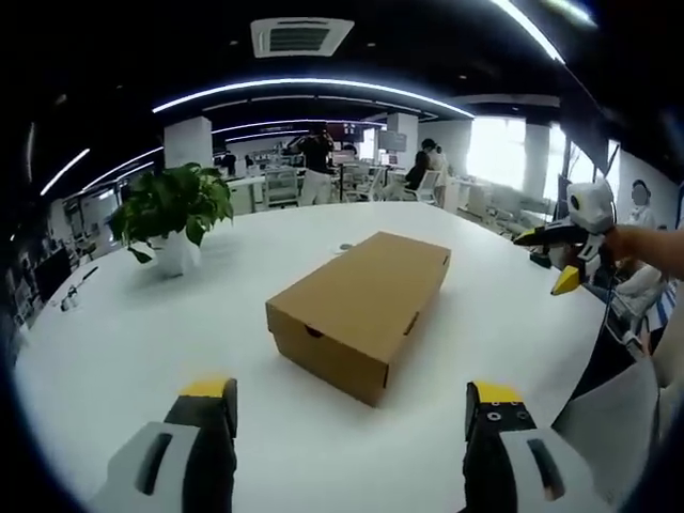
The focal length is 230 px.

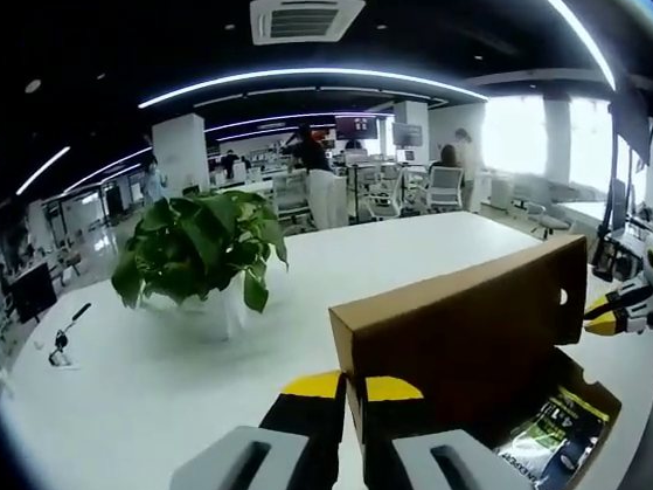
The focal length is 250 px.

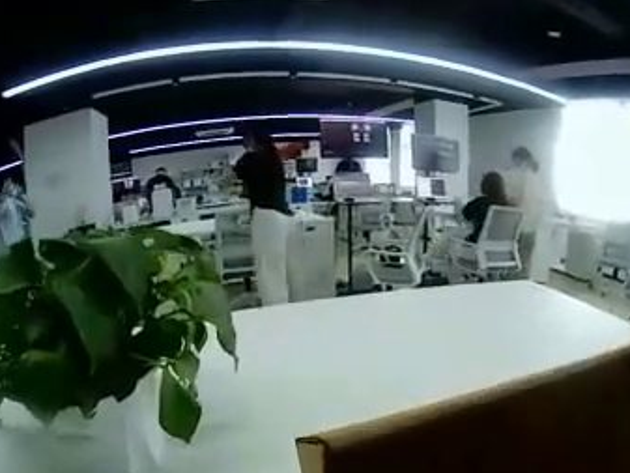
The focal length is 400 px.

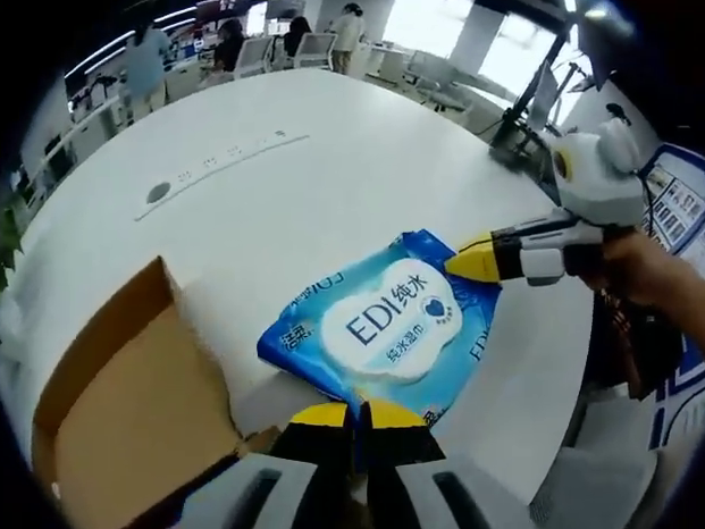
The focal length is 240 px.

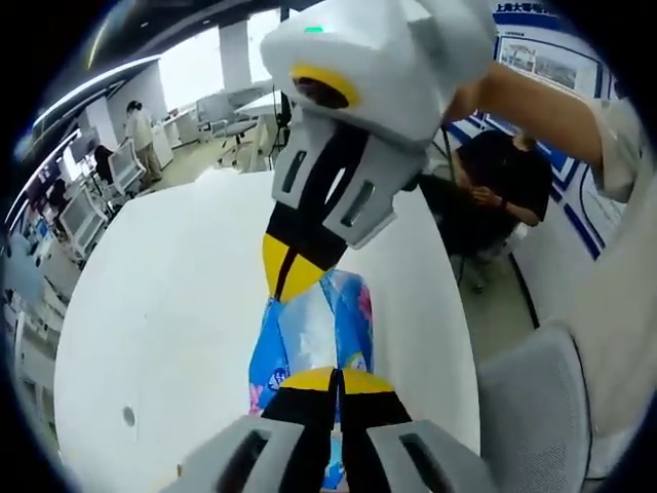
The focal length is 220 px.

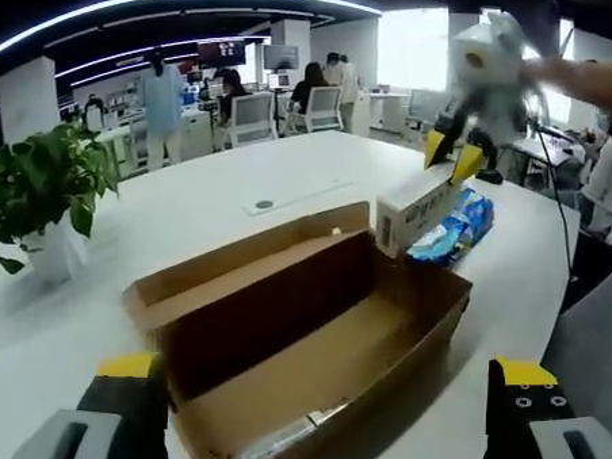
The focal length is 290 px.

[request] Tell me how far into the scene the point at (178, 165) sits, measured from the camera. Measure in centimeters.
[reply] 98.6 centimetres
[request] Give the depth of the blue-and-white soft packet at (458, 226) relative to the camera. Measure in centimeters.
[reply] 42.8 centimetres
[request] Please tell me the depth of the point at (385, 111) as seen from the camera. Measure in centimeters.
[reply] 436.9 centimetres
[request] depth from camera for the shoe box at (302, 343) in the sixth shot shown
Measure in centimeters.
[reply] 31.5 centimetres
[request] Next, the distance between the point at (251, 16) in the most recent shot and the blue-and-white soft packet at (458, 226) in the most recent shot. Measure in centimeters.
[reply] 625.8 centimetres
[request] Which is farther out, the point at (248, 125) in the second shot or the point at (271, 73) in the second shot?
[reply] the point at (248, 125) in the second shot
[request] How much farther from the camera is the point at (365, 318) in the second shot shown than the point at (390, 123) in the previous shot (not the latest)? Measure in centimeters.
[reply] 3.6 centimetres
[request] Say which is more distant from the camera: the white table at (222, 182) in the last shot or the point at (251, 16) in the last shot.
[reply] the point at (251, 16) in the last shot
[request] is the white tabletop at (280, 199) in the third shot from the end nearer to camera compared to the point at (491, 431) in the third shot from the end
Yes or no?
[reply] no
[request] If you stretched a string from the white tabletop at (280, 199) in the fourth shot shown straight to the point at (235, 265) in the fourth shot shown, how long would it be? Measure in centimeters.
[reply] 9.5 centimetres
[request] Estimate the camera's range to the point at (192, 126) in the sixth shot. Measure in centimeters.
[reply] 274.7 centimetres
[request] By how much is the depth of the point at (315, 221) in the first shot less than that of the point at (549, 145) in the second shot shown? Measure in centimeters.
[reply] 190.4 centimetres
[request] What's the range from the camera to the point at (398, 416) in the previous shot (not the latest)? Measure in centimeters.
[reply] 6.1 centimetres
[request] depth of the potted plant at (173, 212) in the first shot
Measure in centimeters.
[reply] 37.4 centimetres
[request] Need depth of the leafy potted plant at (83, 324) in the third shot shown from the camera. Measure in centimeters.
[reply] 26.4 centimetres
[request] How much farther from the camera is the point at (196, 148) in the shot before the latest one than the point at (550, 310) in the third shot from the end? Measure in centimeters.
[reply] 248.4 centimetres
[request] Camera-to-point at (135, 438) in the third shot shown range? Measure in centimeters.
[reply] 36.2 centimetres
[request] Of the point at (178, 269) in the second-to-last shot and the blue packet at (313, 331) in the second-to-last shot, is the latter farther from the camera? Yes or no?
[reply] no
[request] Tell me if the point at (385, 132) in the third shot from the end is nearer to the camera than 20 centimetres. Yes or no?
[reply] no
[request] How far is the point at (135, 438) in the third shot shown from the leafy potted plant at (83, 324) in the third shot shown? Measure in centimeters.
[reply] 18.3 centimetres
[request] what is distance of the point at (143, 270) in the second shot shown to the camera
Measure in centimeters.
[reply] 31.6 centimetres
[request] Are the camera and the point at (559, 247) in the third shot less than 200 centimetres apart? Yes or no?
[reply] no
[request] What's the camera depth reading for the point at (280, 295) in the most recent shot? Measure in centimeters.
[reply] 30.5 centimetres
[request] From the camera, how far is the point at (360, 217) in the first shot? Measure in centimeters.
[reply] 90.2 centimetres
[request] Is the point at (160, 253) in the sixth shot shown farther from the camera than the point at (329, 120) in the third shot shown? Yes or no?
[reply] no
